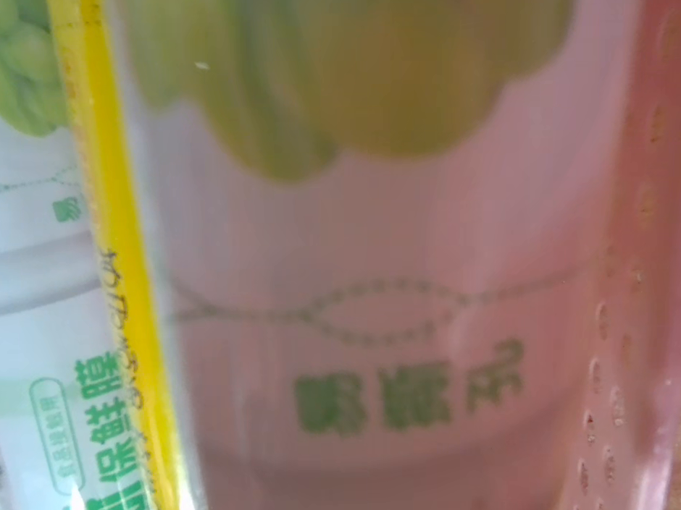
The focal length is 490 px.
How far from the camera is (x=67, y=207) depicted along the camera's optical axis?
0.390 feet

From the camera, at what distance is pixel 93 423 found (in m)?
0.127

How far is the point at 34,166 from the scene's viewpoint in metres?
0.118

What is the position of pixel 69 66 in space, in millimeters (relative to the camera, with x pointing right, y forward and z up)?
(-55, 112, 35)

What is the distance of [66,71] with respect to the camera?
113 millimetres

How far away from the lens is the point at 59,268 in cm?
12.0

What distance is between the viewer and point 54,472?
12.7 cm

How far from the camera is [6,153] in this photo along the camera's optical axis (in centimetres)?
11.8

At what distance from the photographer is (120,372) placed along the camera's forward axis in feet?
0.415

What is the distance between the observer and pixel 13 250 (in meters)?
0.120
